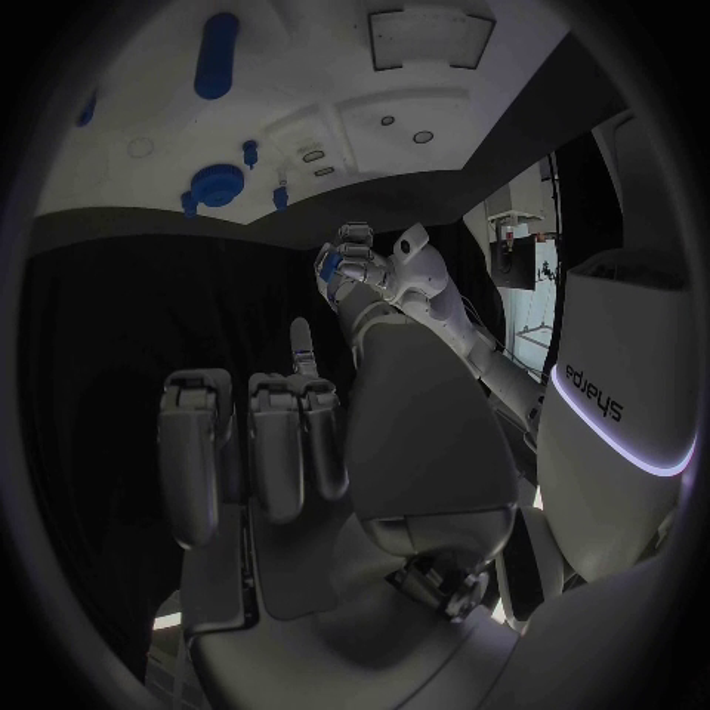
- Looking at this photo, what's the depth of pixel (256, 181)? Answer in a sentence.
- Looking through the camera, pixel (256, 181) is about 200 mm away.
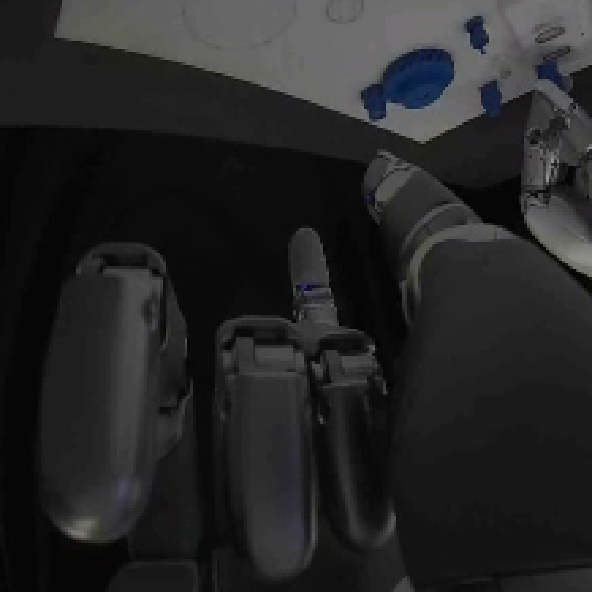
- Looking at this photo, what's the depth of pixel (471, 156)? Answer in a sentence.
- Looking through the camera, pixel (471, 156) is about 521 mm away.
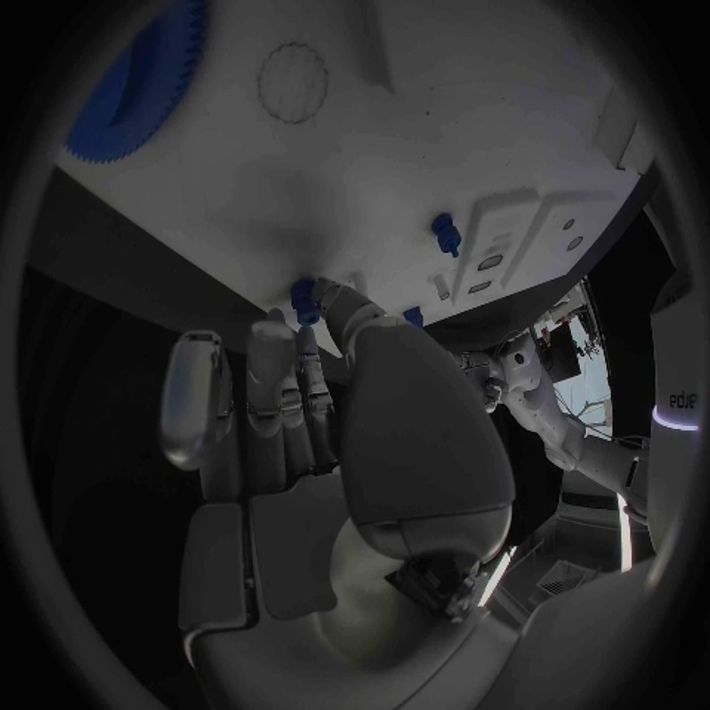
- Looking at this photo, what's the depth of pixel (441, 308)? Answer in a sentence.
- Looking through the camera, pixel (441, 308) is about 222 mm away.
